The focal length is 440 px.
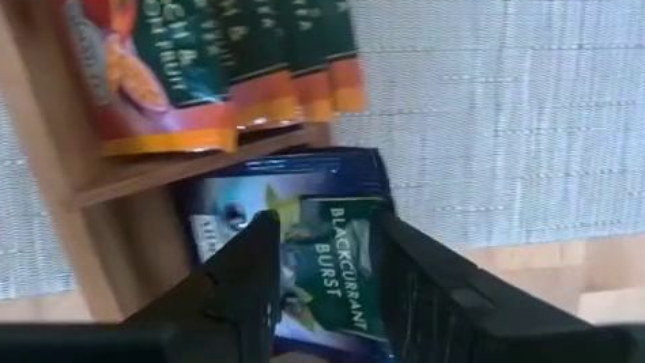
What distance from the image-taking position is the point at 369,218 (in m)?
0.110

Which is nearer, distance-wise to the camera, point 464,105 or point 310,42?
point 310,42

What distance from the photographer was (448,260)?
79mm

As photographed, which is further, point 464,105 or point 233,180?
point 464,105

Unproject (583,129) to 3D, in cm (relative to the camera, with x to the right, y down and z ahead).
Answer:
(11.4, -2.3, 19.9)

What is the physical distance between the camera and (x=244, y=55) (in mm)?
112

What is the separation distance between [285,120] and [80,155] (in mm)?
57

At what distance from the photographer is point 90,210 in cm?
11.5

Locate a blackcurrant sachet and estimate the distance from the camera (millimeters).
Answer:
(312, 263), 116 millimeters

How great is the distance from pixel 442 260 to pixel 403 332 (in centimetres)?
2.0

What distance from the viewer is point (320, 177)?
0.371 ft

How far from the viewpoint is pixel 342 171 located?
4.38 inches

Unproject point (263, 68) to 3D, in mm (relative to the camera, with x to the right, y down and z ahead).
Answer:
(-16, -30, 114)

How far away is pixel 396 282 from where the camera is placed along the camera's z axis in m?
0.091

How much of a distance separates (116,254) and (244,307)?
77 mm

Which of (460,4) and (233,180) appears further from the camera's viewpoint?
(460,4)

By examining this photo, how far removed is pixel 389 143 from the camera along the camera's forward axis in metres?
0.180

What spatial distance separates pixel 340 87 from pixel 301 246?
44mm
